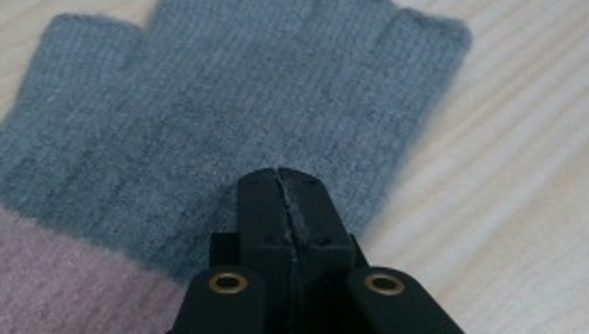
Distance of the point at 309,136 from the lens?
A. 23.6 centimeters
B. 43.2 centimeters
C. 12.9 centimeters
C. 12.9 centimeters
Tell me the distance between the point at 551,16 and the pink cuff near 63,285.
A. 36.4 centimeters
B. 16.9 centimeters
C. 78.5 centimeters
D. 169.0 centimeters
B. 16.9 centimeters
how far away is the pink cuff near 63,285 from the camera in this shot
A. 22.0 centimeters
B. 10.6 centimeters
B. 10.6 centimeters
